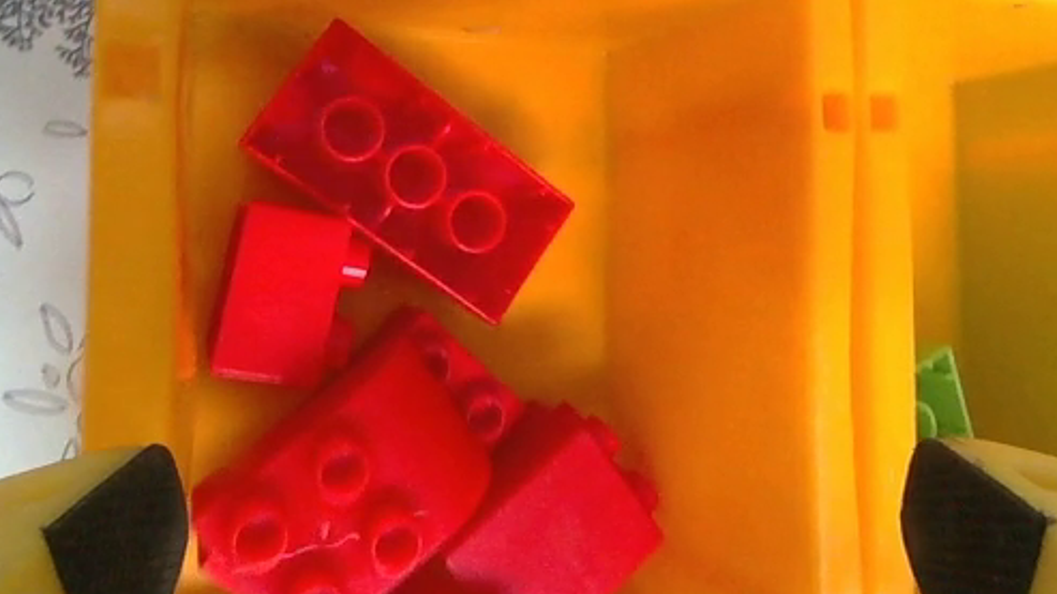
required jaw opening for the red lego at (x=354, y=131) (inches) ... 1.2
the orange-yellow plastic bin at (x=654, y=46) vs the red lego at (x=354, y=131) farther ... orange-yellow plastic bin
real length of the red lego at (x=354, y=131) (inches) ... 2.4
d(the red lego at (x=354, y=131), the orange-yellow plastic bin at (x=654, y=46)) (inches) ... 2.8
